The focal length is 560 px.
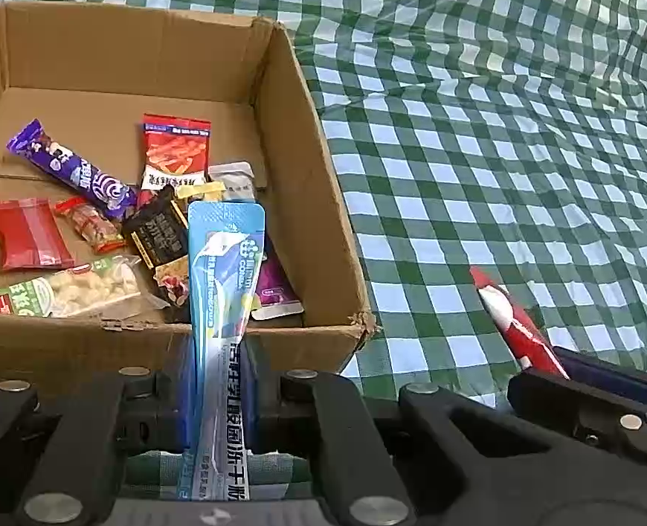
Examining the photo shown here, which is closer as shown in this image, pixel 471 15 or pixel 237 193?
pixel 237 193

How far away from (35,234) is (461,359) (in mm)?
366

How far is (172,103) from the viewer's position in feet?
1.753

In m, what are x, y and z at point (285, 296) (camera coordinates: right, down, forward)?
(-0.029, 0.025, 0.417)

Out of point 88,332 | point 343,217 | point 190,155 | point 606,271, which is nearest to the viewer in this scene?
point 88,332

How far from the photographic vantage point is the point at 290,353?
307 mm

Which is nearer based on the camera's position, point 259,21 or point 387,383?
point 387,383

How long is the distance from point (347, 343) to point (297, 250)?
0.137 m

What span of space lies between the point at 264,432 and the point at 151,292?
1.012 feet

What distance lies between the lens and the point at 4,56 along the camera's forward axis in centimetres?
44.6

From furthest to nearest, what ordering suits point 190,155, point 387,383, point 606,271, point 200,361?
point 606,271, point 190,155, point 387,383, point 200,361

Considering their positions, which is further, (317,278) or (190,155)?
(190,155)

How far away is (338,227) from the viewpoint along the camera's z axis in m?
0.358

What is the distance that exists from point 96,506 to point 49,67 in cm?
53.0

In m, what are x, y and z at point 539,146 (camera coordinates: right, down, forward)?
(0.310, -0.154, 0.728)

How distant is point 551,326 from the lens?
0.521m

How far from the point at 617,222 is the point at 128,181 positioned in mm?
614

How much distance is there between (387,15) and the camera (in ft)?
2.508

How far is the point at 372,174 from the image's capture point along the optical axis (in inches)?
23.54

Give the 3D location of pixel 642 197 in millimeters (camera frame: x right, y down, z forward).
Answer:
(495, -85, 741)

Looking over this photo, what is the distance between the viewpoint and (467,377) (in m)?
0.458

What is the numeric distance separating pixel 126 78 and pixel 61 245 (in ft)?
0.700

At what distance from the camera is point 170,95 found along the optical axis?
1.761 feet
